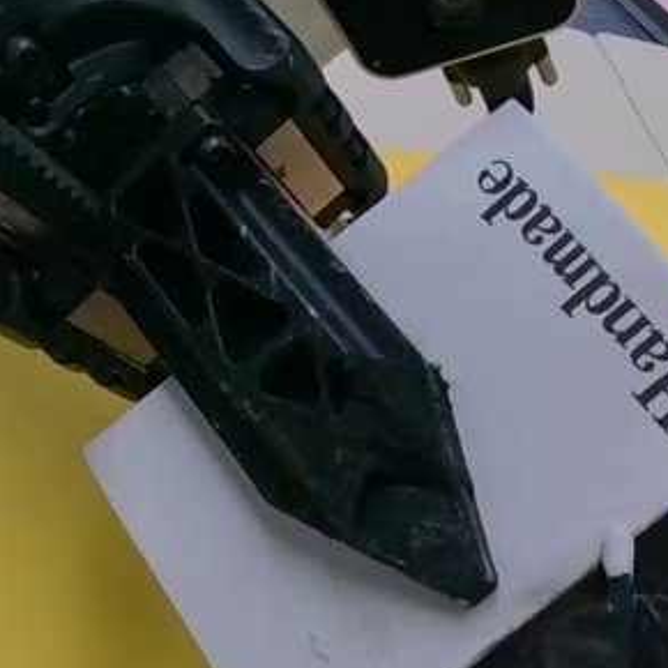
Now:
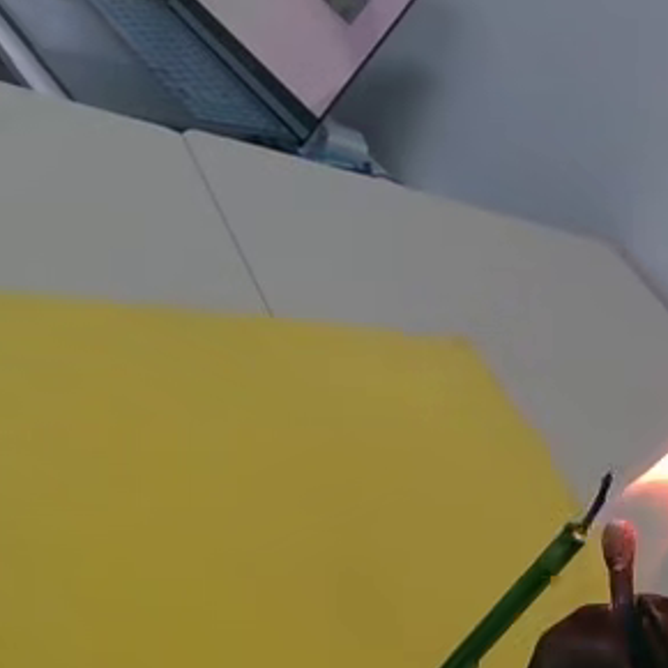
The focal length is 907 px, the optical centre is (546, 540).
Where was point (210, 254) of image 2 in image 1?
[631, 136]
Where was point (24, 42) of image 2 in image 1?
out of view
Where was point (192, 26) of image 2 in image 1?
out of view
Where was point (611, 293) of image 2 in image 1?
out of view
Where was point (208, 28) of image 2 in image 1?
out of view
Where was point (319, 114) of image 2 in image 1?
out of view
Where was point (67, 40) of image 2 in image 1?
out of view
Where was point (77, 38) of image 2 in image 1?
out of view
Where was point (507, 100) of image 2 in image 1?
out of view
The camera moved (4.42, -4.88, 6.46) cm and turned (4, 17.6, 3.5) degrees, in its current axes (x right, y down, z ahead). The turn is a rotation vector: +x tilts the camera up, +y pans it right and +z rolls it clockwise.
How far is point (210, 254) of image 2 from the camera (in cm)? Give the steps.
In image 1: (631, 136)
Lens distortion: small
With the camera's turn undone = (631, 136) rotated by (-4, -17.6, -3.5) degrees = (328, 206)
Disparity in x = 328 - 210 = 118 px
Pixels from centre = 328 - 546 = -218 px
Depth = (focal length × move right - pixels from centre × move ahead) / disparity = (907 × 4.42 - (-218) × 6.46) / 118 = (4008.94 - (-1408.28)) / 118 = 5417.22 / 118 = 45.9 cm
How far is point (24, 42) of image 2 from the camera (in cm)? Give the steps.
In image 1: out of view, so can't triangulate
Depth ≈ 75.3 cm
